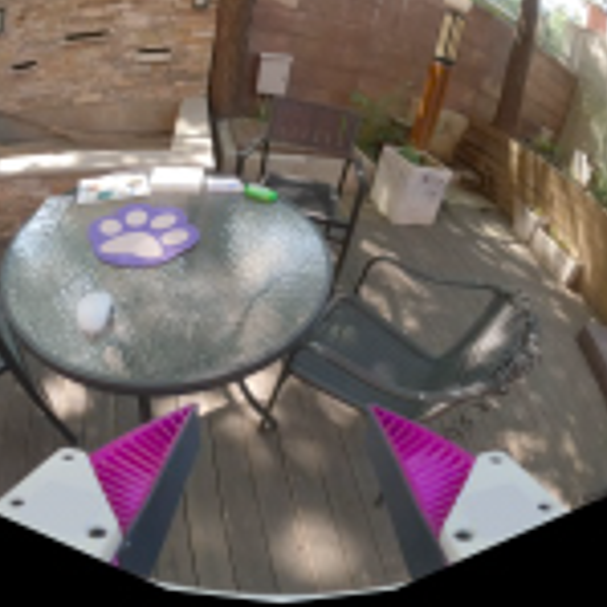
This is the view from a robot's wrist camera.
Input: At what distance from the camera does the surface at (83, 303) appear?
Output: 55.5 cm
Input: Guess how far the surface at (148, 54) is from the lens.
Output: 260.7 cm
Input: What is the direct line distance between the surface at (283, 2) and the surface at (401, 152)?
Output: 204.5 cm
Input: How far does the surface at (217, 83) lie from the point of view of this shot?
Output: 298.7 cm
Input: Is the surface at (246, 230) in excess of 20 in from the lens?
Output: yes
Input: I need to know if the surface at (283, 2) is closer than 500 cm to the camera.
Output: yes
